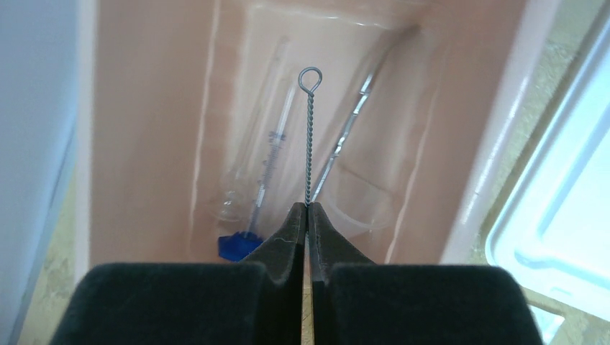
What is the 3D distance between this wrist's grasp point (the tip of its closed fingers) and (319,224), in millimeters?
38

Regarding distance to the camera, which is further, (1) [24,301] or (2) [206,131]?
(1) [24,301]

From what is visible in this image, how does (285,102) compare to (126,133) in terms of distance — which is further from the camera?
(285,102)

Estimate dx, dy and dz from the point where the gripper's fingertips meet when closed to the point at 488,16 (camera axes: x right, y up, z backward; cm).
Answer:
(9.2, 9.7, -0.7)

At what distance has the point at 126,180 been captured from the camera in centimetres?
20.3

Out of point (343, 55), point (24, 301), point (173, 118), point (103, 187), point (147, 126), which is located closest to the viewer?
point (103, 187)

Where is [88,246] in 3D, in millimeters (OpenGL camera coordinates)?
(-136, -42, -188)

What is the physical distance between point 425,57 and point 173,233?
0.26m

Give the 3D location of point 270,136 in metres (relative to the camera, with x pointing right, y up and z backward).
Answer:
(-0.038, 0.039, -0.296)

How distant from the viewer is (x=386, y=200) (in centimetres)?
28.5

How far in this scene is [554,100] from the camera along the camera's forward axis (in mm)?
244

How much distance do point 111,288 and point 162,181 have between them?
0.23 metres

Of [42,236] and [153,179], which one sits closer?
[153,179]

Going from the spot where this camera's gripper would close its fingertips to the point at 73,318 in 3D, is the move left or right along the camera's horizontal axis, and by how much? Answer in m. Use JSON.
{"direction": "left", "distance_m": 0.022}

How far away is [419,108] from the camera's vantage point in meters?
0.27

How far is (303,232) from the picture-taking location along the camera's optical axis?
107 mm

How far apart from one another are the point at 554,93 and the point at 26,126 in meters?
0.49

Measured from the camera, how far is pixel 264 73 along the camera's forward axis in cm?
28.6

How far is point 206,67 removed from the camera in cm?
25.3

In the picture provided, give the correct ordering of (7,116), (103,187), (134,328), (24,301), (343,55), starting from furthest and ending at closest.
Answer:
(24,301) → (7,116) → (343,55) → (103,187) → (134,328)

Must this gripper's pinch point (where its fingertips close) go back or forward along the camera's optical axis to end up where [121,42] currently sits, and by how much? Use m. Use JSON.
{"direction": "forward", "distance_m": 0.024}

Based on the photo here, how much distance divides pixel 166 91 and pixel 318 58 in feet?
0.42

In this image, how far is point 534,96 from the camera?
248mm

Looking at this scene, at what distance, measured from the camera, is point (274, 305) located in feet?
0.15

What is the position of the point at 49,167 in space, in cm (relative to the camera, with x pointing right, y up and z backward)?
(-30.7, 1.3, -36.2)

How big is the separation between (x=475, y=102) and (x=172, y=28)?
0.19m

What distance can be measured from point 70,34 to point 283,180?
0.26 m
